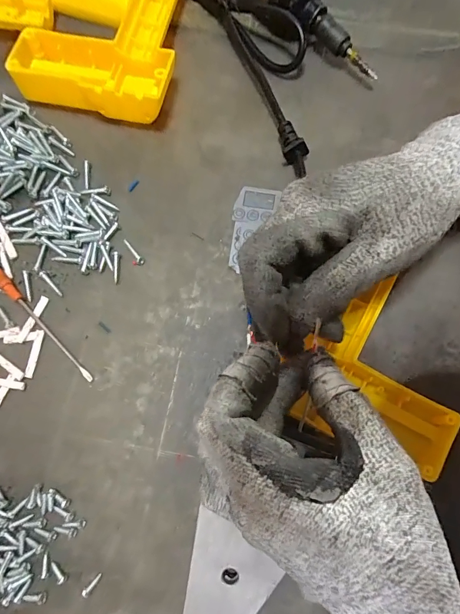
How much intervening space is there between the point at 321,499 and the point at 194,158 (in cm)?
25.9

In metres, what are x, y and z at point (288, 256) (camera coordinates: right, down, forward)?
(0.028, -0.023, 0.179)

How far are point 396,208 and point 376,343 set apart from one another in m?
0.103

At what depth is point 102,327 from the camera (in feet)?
0.859

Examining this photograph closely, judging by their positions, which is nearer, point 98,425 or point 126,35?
point 98,425

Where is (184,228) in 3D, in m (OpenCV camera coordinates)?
(-0.033, -0.056, 0.283)

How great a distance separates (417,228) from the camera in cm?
18.4

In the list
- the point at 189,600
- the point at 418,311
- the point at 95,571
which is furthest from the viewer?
the point at 418,311

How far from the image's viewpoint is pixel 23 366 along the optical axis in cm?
25.1

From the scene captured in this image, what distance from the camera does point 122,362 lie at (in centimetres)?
25.3

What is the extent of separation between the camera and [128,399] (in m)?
0.244

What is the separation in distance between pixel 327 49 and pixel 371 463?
0.317m

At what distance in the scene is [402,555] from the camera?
12.7 cm

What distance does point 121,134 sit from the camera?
31.2 centimetres

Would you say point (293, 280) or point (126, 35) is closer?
point (293, 280)

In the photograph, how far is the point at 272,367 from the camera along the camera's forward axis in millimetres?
165

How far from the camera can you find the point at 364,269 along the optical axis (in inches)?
7.25

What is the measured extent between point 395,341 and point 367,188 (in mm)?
118

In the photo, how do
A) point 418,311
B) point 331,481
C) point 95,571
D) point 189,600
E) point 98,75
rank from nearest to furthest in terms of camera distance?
1. point 331,481
2. point 189,600
3. point 95,571
4. point 418,311
5. point 98,75

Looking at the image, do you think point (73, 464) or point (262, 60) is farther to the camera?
point (262, 60)

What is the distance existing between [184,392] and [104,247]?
0.118m

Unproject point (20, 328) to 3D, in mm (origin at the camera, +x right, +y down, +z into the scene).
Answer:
(-144, 16, 261)

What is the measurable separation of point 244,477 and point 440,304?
0.195 m
